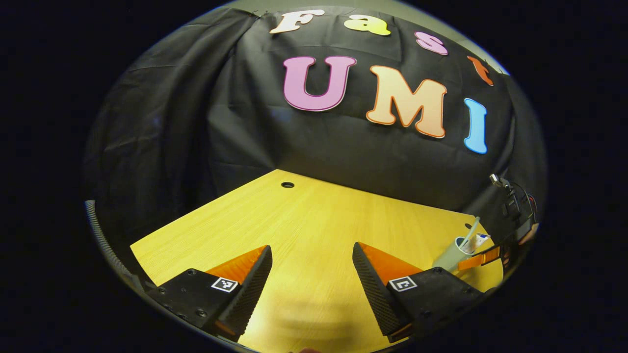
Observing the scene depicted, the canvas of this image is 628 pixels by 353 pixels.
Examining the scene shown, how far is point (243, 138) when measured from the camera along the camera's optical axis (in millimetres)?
681

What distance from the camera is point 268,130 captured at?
0.667m

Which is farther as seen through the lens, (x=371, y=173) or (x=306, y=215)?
(x=371, y=173)

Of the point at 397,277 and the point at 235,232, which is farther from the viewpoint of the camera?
the point at 235,232

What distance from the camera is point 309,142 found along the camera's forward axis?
64.5cm

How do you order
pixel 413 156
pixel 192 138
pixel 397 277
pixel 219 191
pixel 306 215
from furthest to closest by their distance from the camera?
pixel 219 191, pixel 192 138, pixel 413 156, pixel 306 215, pixel 397 277

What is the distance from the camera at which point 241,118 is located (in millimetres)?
663

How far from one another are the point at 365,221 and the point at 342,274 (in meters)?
0.217

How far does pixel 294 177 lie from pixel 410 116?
0.591 meters

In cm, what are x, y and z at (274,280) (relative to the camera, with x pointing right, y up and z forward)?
(-7.4, -20.6, 22.4)

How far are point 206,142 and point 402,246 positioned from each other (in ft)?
3.442

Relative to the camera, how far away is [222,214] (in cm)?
38.1

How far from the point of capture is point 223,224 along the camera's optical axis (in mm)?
342

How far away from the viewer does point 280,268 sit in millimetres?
255

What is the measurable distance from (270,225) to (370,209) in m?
0.333

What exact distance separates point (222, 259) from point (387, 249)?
0.374 meters

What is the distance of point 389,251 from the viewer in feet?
1.028

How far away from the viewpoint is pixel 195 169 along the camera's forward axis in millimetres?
724

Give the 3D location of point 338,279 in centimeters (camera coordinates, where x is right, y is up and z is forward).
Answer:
(4.5, -21.3, 24.1)

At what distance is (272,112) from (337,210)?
53.9 cm

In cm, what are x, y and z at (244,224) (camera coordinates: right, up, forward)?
(-18.1, -12.8, 36.0)

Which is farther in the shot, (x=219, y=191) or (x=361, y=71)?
(x=219, y=191)

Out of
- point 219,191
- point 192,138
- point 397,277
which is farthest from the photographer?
point 219,191
